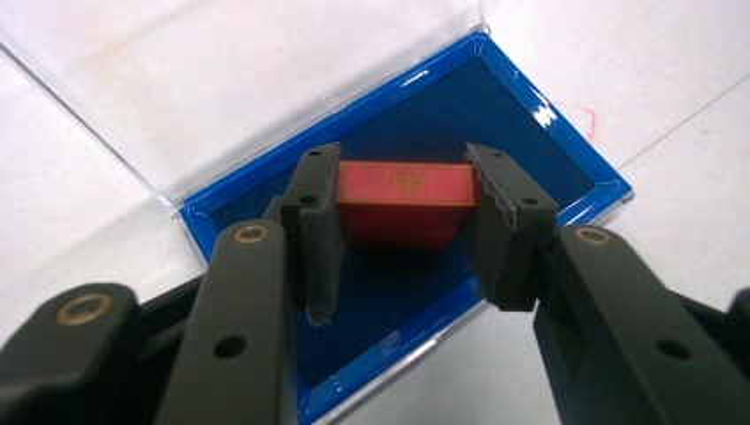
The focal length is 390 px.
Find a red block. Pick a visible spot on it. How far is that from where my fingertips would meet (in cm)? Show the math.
Where the fingertips would meet: at (392, 196), depth ≈ 10.8 cm
Red block: at (407, 202), depth ≈ 8.3 cm
Ahead = object depth - fingertip depth = 8.3 - 10.8 = -2.5 cm
Right of the fingertips ≈ 0.2 cm
Down from the fingertips ≈ 0.2 cm
Distance = √(ahead² + right² + down²) = √((-2.5)² + 0.2² + 0.2²) = 2.5 cm
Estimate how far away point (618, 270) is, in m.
0.065
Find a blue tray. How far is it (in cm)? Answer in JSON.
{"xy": [462, 100], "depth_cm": 14.4}
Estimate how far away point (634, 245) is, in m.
0.140
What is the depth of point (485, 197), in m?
0.086
